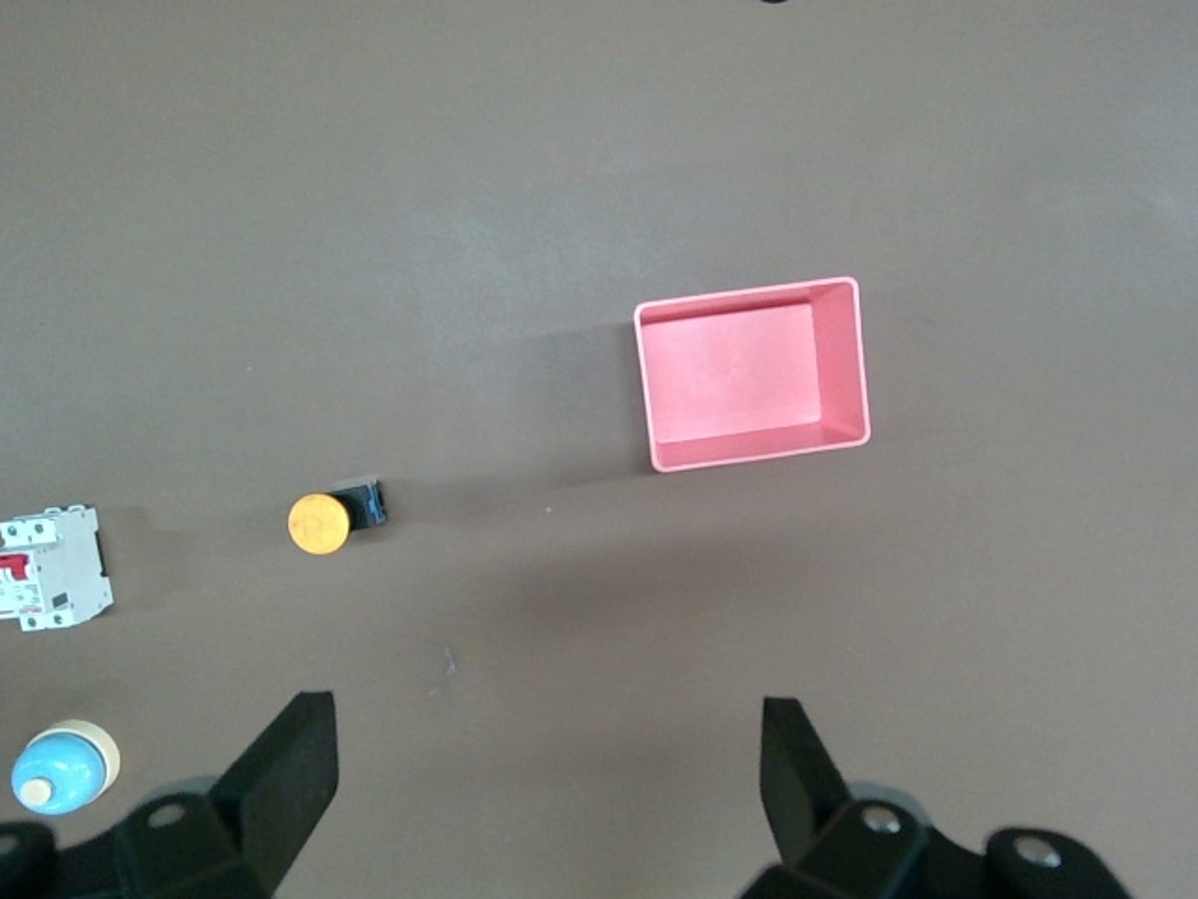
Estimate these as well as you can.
1. How wide does the hand have to open to take the orange-yellow button (mm)? Roughly is fine.
~38mm
